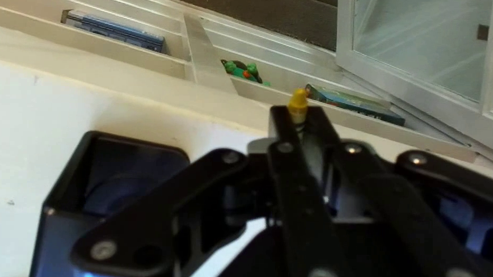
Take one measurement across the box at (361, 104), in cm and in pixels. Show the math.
True size ~ 21.6 cm
Edges: (305, 88), (402, 117)
Size in the image = sqrt((402 - 305)**2 + (117 - 88)**2) = 101 px
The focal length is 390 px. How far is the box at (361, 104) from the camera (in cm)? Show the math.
Depth = focal length * true size / size in the image = 390 * 21.6 / 101 = 83.4 cm
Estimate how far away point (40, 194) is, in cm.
19.8
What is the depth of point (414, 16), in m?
1.022
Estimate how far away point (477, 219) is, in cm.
10.3
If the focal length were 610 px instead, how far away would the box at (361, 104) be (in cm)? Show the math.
Depth = focal length * true size / size in the image = 610 * 21.6 / 101 = 130.5 cm
